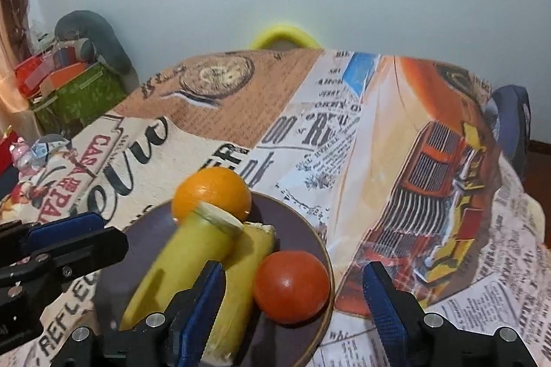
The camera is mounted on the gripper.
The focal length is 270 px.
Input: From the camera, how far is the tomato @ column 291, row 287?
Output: 16 cm.
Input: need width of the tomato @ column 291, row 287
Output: 5 cm.
